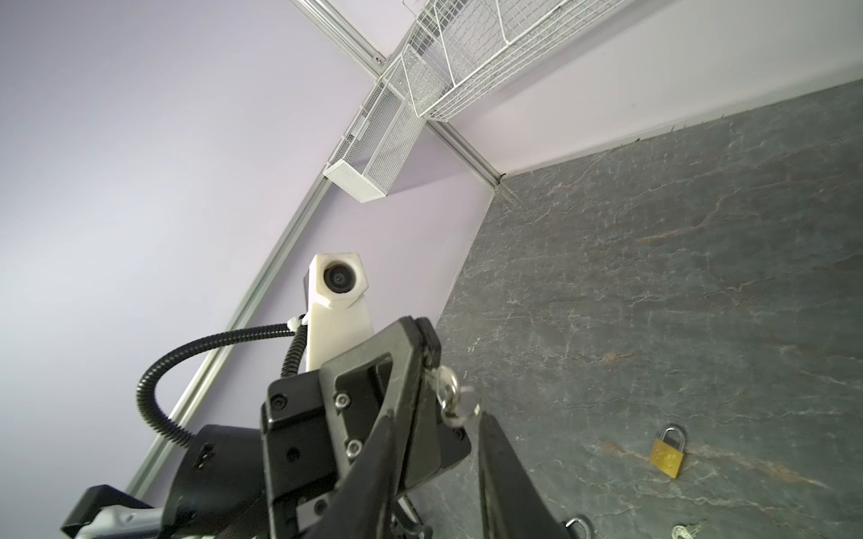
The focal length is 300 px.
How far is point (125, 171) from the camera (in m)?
0.516
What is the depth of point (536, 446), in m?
0.418
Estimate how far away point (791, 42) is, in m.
0.363
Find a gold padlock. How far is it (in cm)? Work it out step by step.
Pixel: (666, 457)
Edges: (662, 471), (676, 427)
Apparent span = sqrt((676 - 662)^2 + (471 - 427)^2) = 46 px
True span ≈ 4.4 cm
Depth = focal length * true span / apparent span = 300 * 4.4 / 46 = 28.7 cm
